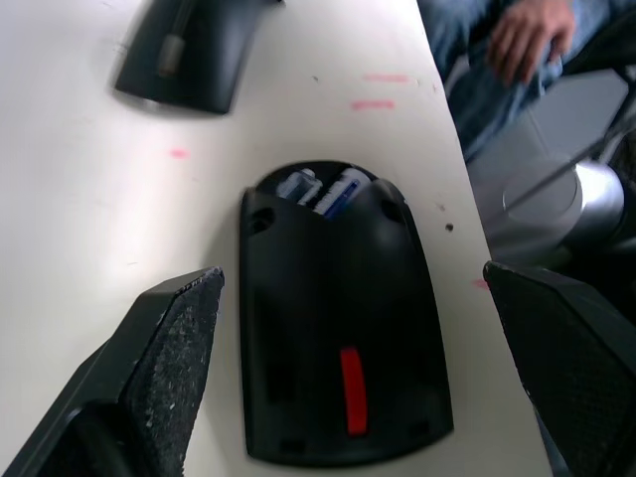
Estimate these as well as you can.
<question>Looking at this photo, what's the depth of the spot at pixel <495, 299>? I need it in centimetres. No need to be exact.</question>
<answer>Around 10 cm.</answer>
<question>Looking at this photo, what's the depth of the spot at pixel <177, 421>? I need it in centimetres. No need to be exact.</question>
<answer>Around 7 cm.</answer>
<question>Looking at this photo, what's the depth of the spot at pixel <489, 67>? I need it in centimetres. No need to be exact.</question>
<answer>Around 66 cm.</answer>
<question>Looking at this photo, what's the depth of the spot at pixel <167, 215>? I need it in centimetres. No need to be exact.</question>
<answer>Around 14 cm.</answer>
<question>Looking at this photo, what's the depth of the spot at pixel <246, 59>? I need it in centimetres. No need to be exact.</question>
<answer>Around 19 cm.</answer>
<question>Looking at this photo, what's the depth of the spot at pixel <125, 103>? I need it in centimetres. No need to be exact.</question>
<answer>Around 17 cm.</answer>
